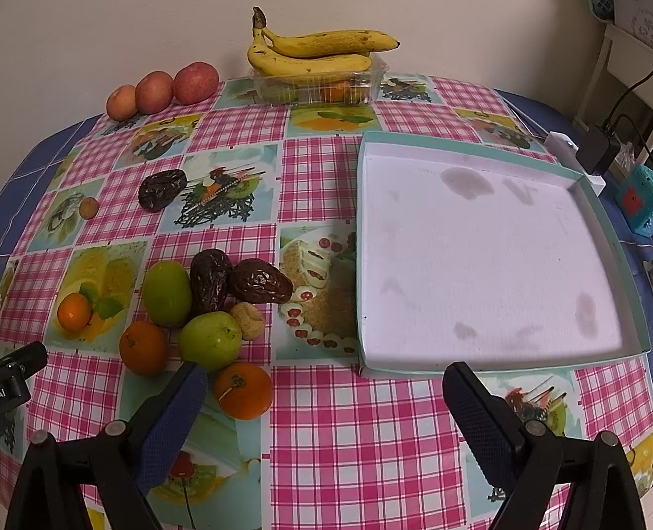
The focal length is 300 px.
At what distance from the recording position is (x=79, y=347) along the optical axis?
194mm

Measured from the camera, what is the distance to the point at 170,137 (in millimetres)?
351

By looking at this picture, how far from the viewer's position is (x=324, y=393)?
183mm

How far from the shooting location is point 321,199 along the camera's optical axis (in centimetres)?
27.8

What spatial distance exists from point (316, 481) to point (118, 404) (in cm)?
15.6

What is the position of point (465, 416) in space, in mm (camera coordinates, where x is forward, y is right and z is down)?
(82, 46, 49)

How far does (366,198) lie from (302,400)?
180mm

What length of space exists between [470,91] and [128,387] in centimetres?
62.2

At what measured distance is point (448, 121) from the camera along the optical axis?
13.98 inches

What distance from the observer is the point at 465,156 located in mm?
288

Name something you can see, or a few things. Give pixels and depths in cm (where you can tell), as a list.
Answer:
- clear plastic box (324, 85)
- small brown fruit (88, 207): 26.7 cm
- white tray (501, 361): 18.7 cm

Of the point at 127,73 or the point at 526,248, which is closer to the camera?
the point at 526,248

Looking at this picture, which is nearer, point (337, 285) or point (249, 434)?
point (249, 434)

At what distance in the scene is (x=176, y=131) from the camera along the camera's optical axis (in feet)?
1.178

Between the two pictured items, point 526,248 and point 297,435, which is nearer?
point 297,435

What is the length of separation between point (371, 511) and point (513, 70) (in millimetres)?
703

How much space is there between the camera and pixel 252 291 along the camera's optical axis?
0.197m

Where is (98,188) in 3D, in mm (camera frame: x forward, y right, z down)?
(310, -303, -107)
